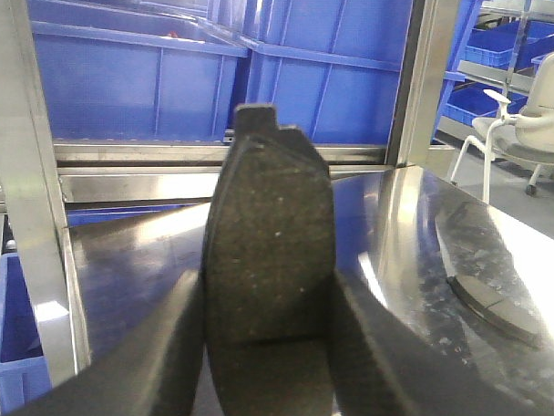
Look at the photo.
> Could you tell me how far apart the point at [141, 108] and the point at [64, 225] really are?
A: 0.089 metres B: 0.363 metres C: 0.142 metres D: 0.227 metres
D: 0.227 metres
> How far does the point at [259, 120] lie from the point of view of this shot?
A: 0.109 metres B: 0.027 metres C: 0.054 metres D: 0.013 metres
A: 0.109 metres
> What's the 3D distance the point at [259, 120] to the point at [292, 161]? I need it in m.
0.013 metres
